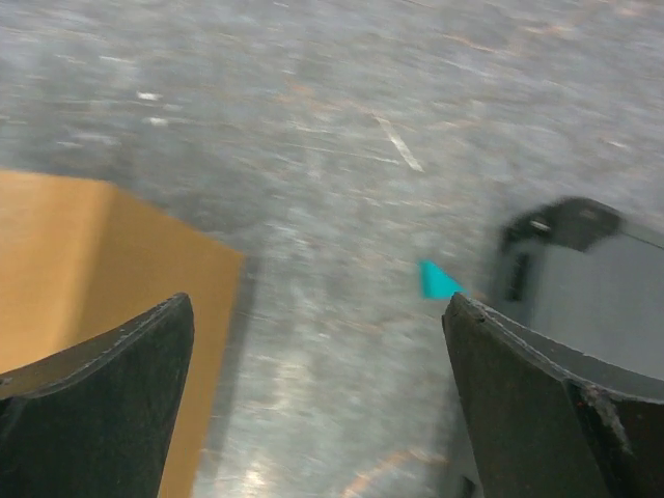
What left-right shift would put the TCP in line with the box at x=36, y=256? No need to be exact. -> 13 cm to the left
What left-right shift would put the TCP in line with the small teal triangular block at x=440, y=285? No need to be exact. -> 10 cm to the right
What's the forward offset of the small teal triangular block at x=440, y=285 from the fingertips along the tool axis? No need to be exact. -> roughly 14 cm
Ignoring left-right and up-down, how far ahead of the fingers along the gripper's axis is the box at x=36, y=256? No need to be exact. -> roughly 5 cm
